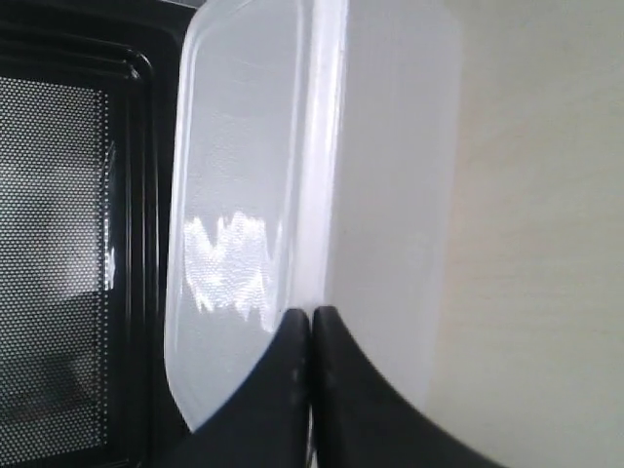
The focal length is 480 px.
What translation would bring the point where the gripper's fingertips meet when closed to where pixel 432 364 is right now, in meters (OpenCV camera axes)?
(0.046, 0.024, 0.060)

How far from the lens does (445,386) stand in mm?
175

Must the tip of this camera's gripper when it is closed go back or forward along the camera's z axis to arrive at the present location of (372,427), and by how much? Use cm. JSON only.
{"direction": "back", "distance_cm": 5.1}

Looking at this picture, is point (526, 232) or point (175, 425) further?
point (175, 425)

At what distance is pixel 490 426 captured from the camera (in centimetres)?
15.7

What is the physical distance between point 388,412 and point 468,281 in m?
0.10

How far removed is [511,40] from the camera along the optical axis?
0.15 metres

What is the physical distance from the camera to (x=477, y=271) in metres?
0.16

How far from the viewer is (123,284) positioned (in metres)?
0.30

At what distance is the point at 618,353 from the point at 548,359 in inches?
0.81

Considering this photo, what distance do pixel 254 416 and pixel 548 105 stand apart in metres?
0.12

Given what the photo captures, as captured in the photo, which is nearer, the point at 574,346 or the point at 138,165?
the point at 574,346

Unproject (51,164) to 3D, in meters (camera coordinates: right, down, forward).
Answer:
(-0.155, -0.030, 0.289)

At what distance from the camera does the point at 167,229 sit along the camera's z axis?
30.9 cm

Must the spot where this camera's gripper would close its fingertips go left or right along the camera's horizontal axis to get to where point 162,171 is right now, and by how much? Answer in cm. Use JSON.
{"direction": "left", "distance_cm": 9.4}

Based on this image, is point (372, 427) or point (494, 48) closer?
point (372, 427)

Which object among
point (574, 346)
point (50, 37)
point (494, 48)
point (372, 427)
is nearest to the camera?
point (372, 427)

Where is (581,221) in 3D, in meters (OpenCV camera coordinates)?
(0.072, 0.002, 0.129)

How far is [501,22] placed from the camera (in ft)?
0.50

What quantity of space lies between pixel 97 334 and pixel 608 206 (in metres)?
0.28

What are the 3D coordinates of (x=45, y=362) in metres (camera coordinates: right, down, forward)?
(-0.155, 0.087, 0.283)

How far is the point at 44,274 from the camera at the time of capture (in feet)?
0.94

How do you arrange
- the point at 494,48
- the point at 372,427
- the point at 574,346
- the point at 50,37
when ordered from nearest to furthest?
the point at 372,427
the point at 574,346
the point at 494,48
the point at 50,37

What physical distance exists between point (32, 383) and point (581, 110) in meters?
0.30

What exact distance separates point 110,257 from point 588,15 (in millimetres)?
275

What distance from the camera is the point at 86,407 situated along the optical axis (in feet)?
0.96

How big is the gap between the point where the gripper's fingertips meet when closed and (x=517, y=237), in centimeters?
7.3
